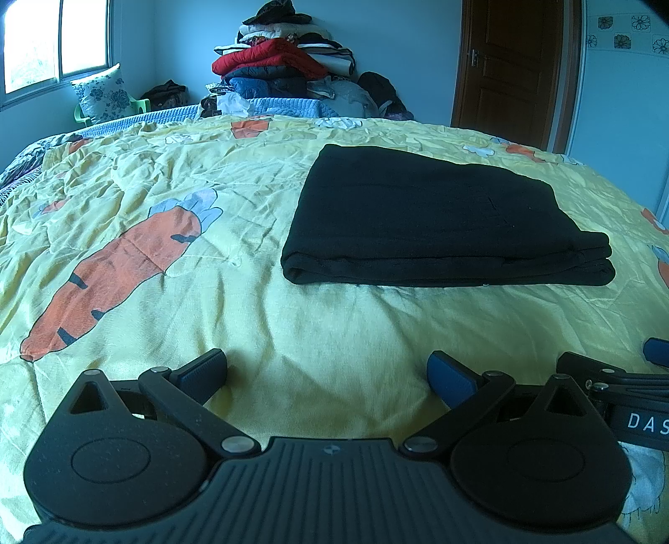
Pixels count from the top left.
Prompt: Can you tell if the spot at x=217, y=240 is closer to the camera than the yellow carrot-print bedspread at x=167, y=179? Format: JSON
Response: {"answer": true}

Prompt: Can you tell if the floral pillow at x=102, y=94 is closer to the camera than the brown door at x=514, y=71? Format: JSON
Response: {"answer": true}

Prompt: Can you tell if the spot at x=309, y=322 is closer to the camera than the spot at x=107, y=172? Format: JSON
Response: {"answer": true}

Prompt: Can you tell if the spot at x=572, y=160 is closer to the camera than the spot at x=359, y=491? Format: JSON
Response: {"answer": false}

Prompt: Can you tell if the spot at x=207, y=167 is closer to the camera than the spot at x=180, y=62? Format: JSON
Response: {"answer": true}

